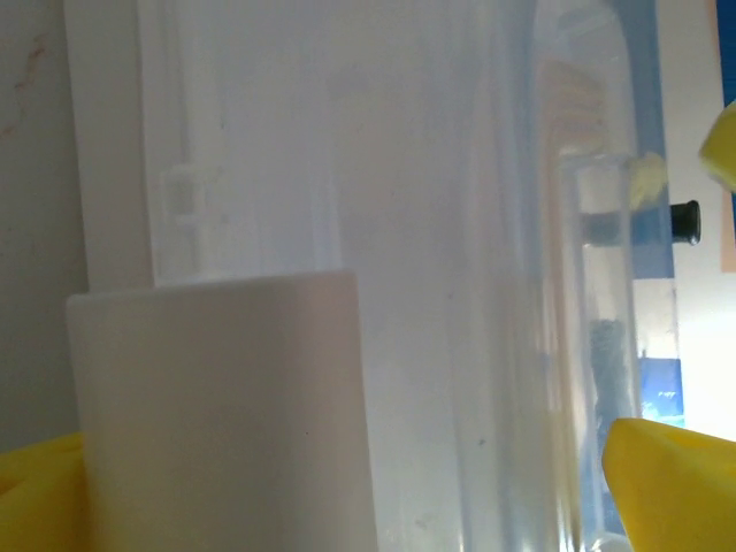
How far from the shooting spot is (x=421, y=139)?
20.6 centimetres

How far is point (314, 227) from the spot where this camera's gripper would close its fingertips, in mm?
109

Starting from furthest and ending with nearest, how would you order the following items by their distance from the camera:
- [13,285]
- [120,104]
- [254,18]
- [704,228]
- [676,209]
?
[704,228]
[676,209]
[254,18]
[120,104]
[13,285]

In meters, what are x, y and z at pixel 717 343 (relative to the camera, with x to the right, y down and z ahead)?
(0.469, 0.091, 0.602)

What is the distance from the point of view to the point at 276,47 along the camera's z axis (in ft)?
0.577

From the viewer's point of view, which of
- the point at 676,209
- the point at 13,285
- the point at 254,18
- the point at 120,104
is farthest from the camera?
the point at 676,209

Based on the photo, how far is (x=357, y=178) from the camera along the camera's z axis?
0.193 meters

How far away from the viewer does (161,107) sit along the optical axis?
15.2cm

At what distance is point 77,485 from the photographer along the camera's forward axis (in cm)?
7.3

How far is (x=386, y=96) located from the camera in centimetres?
20.0

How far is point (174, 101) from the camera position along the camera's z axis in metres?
0.155

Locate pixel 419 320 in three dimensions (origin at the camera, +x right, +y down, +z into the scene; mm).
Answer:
(22, 20, 201)

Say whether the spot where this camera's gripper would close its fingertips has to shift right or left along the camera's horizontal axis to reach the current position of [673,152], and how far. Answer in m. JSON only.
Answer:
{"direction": "right", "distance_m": 0.368}

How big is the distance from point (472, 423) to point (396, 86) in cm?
15.7

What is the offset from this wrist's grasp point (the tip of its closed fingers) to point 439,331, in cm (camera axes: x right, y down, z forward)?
(3.0, -1.0, 11.0)

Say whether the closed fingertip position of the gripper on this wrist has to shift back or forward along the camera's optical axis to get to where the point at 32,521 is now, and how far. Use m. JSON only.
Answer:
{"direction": "back", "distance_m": 0.029}

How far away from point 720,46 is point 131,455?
647 mm

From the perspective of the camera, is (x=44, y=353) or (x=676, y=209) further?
(x=676, y=209)

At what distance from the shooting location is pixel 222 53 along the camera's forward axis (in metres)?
0.165

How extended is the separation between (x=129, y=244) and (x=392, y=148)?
0.114 metres

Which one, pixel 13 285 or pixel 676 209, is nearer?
pixel 13 285

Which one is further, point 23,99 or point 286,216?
point 286,216

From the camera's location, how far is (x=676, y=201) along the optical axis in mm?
561

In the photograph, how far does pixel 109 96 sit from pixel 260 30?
6.3cm

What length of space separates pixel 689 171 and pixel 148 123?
2.000 ft

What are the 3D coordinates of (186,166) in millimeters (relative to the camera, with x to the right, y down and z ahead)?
(-63, -38, 156)

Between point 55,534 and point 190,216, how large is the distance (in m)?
0.105
